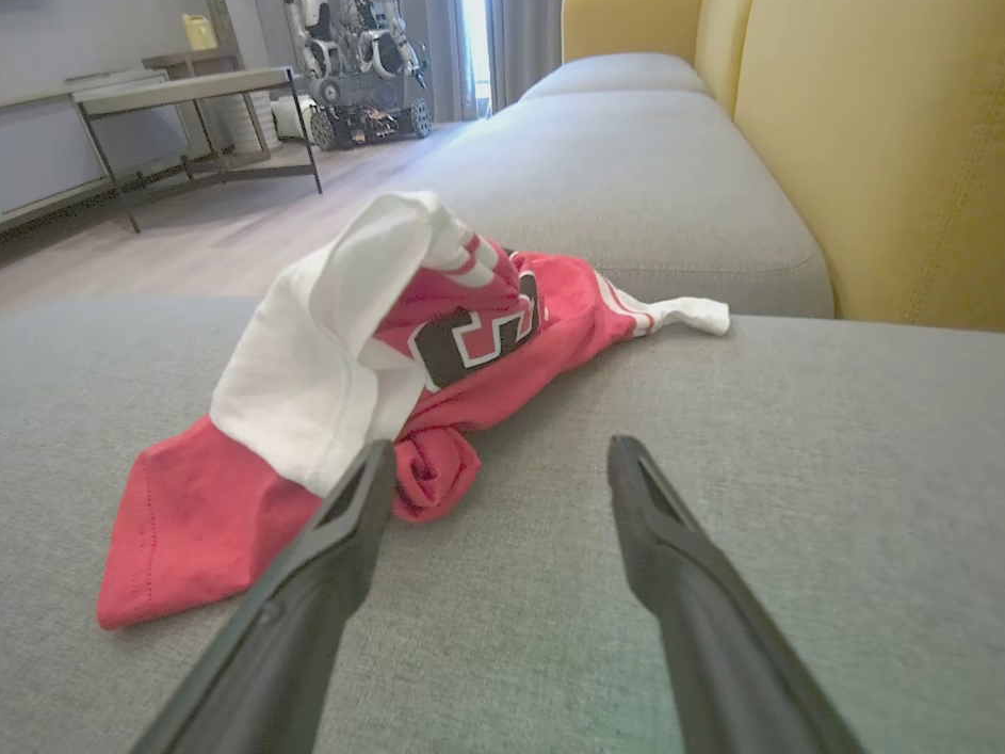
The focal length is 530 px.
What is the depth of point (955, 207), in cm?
37.8
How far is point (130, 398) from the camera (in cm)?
29.6
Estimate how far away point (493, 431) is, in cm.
23.8
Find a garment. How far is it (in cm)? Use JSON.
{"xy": [419, 325], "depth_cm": 18.0}
